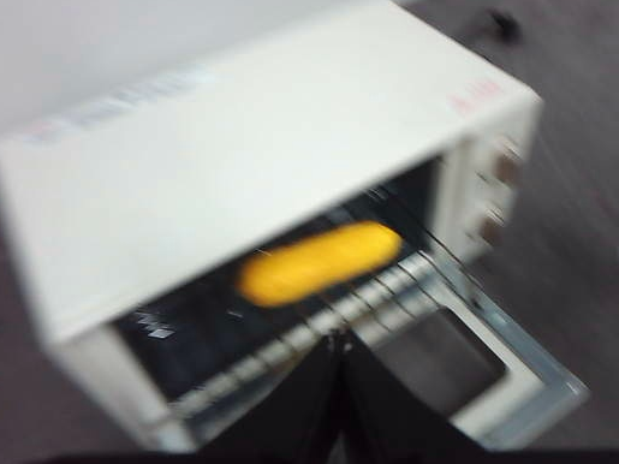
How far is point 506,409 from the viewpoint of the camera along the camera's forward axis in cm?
41.0

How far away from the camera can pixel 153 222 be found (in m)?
0.338

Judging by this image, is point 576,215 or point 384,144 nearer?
point 384,144

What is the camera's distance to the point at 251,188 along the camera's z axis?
1.139 feet

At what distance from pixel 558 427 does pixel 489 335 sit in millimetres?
87

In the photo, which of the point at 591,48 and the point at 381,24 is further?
the point at 591,48

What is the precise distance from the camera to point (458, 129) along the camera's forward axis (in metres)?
0.363

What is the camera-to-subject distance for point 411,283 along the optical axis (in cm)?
48.8

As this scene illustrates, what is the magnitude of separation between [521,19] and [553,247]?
1.383 ft

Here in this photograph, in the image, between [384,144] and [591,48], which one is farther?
[591,48]

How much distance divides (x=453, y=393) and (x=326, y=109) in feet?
0.827

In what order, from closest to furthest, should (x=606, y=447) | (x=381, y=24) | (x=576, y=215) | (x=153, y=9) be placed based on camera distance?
(x=606, y=447) < (x=381, y=24) < (x=576, y=215) < (x=153, y=9)

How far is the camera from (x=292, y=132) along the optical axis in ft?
1.243

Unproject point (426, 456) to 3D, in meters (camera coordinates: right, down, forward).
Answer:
(0.012, 0.023, 0.056)

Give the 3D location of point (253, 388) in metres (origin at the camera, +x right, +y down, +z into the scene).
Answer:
(-0.047, 0.131, 0.458)

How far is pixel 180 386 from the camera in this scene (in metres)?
0.411

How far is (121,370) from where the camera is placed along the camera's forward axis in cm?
34.5

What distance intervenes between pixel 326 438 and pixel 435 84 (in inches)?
13.49

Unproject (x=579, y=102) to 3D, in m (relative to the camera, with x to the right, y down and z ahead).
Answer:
(0.331, -0.158, 0.656)

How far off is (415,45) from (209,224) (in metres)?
0.228

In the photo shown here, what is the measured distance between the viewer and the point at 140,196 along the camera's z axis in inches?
13.98

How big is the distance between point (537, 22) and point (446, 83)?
486mm

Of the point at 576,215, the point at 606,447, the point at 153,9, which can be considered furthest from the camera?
the point at 153,9
